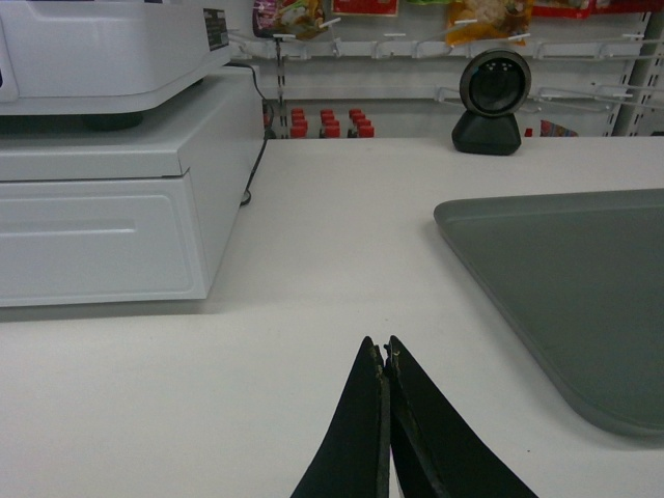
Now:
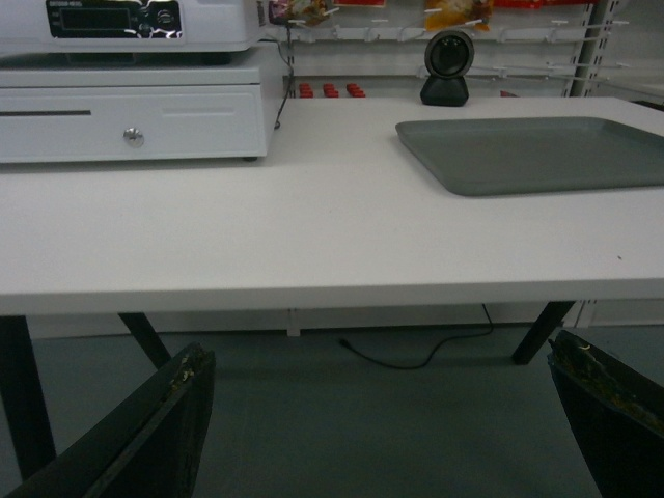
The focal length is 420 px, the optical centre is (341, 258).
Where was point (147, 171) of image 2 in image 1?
out of view
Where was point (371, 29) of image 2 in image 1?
[380, 43]
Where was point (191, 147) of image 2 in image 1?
[59, 290]
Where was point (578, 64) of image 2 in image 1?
[629, 86]
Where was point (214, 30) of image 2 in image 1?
[78, 72]
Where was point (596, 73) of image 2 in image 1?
[649, 95]
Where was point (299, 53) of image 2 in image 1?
[291, 72]
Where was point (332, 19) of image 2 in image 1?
[331, 31]
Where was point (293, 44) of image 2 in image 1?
[283, 61]
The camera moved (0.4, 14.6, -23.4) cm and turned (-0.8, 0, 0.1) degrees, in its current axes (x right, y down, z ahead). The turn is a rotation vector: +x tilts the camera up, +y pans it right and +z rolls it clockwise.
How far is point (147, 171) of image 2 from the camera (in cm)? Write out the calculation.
In image 1: out of view, so can't triangulate
Depth by eye ≈ 49.3 cm
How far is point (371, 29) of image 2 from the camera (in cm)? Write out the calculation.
In image 1: (380, 43)
Lens distortion: small
With the camera's turn undone = (380, 43) rotated by (0.8, 0, -0.1) degrees = (380, 35)
Disparity in x = 380 - 371 = 9 px, too small to triangulate
Depth by eye ≈ 122.3 cm
